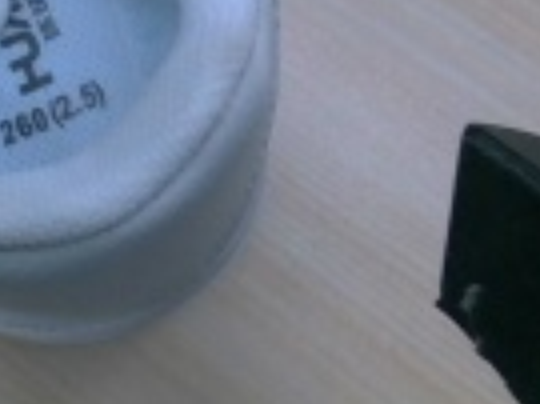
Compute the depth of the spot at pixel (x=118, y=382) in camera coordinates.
20.2 centimetres
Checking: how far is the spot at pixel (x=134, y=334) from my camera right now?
20.3 centimetres
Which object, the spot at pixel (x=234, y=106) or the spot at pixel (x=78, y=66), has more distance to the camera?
the spot at pixel (x=78, y=66)
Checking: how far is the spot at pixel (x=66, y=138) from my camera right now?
15.6 centimetres
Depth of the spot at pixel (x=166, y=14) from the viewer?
16.2 centimetres
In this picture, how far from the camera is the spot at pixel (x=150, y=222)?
10.2 centimetres
